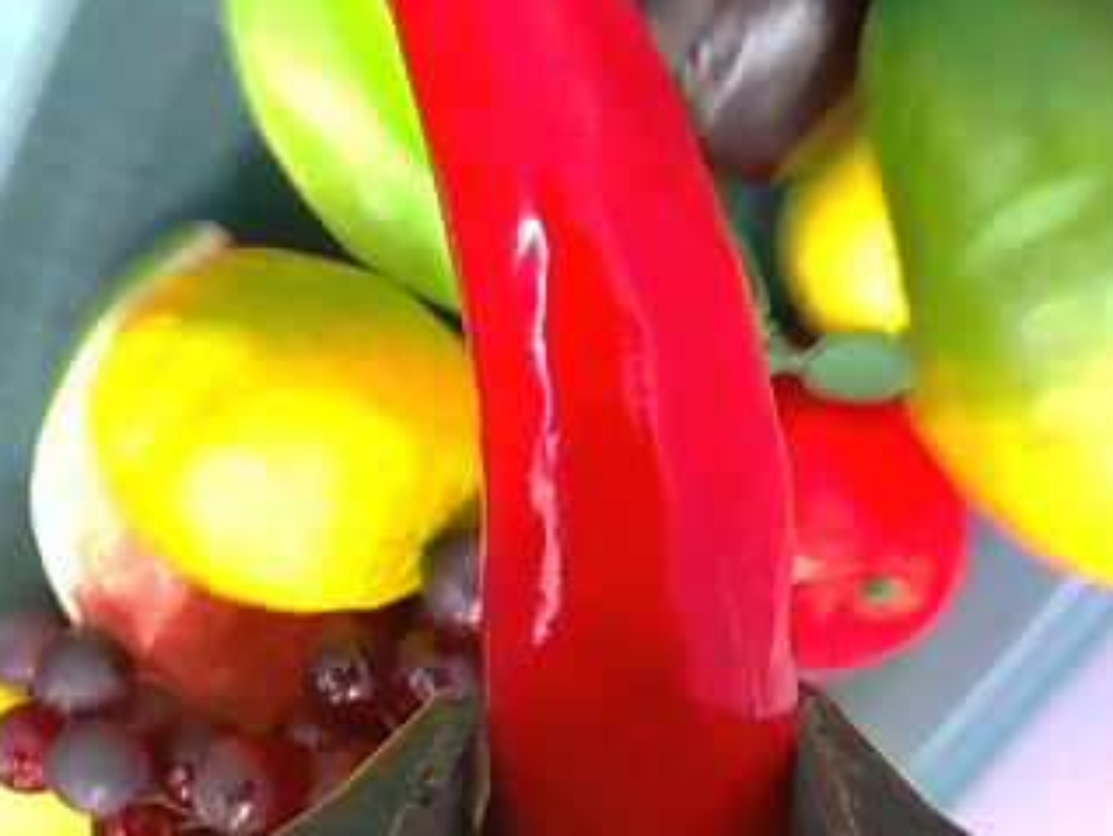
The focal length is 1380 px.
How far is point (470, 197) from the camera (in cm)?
11.2
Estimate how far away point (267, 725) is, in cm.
28.6
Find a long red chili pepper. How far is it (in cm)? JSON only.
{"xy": [638, 484], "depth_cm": 11.2}
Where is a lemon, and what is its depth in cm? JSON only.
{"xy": [281, 400], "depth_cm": 22.9}
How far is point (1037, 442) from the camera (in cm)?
23.0
